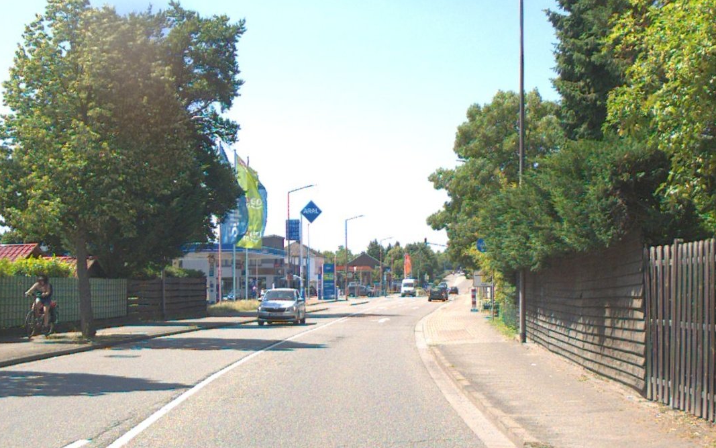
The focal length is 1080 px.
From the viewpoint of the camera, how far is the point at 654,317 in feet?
44.3

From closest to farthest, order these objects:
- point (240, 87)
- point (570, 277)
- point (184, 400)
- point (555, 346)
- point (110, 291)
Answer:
point (184, 400) → point (570, 277) → point (555, 346) → point (110, 291) → point (240, 87)

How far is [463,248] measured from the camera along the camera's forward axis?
1925 inches

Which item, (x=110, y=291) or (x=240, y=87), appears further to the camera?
(x=240, y=87)

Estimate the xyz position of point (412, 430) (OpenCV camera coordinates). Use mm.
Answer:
(580, 2106, 11544)

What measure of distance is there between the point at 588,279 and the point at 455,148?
35364 mm

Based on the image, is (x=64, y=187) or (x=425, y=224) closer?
(x=64, y=187)

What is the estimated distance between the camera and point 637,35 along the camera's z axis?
10.8 metres

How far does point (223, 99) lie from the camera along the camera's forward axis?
59759 millimetres

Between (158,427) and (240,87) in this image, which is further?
(240,87)

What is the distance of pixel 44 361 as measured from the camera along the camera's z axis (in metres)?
21.2

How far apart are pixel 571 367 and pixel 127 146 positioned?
14136 millimetres

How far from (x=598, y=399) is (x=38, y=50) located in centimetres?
1931

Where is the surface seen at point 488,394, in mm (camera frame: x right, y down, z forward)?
(1780, 2213, 14724)

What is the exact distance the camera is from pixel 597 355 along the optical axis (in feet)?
57.1

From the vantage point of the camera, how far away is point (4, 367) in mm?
19373

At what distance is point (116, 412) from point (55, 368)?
22.8ft

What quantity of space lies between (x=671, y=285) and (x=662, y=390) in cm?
125

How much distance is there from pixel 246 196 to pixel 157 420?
198 feet

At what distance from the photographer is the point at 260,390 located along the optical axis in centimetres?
1575

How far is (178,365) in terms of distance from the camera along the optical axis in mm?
20432

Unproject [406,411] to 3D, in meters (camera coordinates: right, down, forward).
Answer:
(0.61, 2.21, 13.37)

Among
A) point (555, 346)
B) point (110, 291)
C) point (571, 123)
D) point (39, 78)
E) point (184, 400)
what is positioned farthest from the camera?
point (110, 291)
